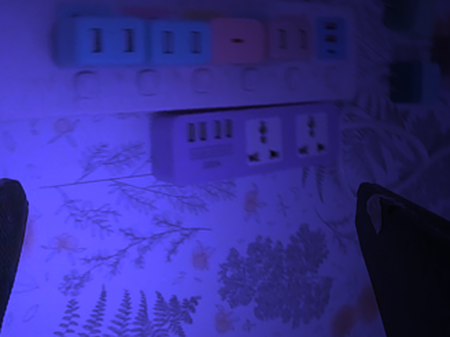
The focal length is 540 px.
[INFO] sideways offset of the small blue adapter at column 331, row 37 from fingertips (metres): right 0.114
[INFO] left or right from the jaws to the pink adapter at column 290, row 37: right
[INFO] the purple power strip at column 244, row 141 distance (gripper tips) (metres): 0.244
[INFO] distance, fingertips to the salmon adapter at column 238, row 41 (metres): 0.196
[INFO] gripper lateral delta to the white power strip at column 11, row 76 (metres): left 0.099
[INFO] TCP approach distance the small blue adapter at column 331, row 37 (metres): 0.251
